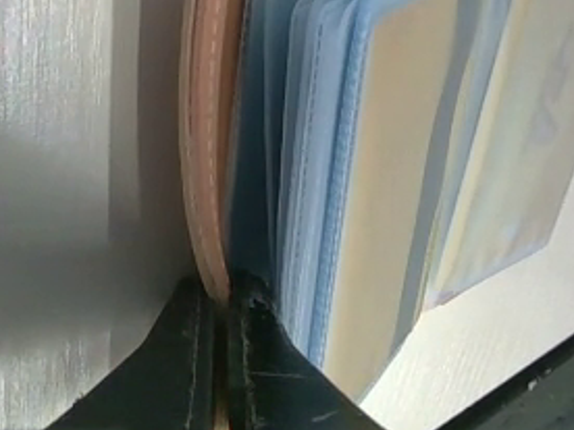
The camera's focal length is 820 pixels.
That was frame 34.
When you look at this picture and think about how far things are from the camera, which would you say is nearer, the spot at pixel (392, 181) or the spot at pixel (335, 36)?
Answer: It's the spot at pixel (335, 36).
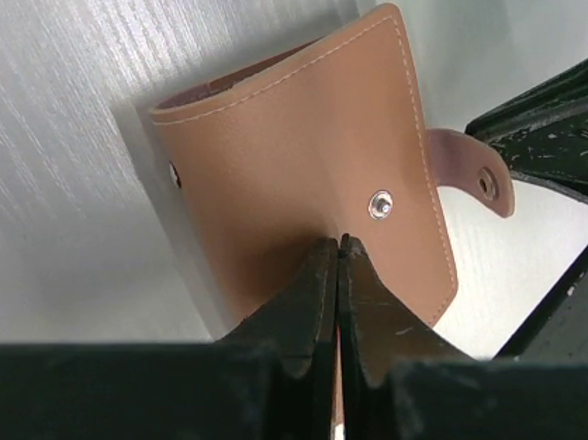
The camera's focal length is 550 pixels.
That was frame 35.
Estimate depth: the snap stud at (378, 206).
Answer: It's about 15.8 cm away.
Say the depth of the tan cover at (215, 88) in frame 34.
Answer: 11.9 cm from the camera.
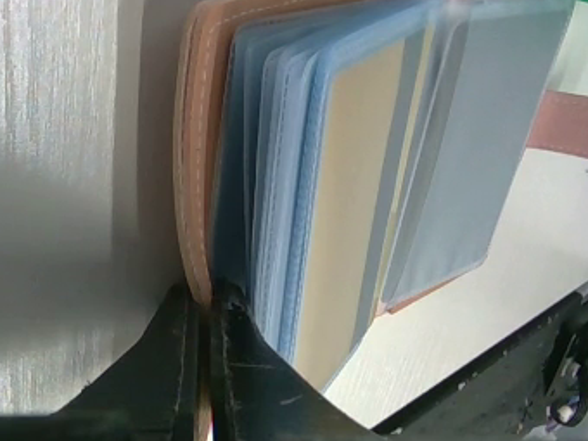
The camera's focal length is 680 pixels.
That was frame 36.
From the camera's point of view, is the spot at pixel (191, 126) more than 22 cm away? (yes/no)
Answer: no
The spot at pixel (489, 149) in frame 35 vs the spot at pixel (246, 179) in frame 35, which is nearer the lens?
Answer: The spot at pixel (246, 179) in frame 35 is nearer.
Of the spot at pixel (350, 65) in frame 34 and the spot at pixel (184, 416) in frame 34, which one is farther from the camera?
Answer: The spot at pixel (350, 65) in frame 34 is the farther one.
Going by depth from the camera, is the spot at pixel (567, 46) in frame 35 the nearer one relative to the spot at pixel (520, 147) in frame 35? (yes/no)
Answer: no
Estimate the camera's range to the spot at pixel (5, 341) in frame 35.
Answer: Its depth is about 12.5 cm.
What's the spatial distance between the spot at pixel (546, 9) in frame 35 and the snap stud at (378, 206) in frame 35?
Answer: The distance is about 13.6 cm.
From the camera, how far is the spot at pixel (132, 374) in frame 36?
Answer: I'd say 9.0 cm.
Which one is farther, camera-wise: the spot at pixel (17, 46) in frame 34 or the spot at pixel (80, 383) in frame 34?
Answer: The spot at pixel (80, 383) in frame 34 is the farther one.
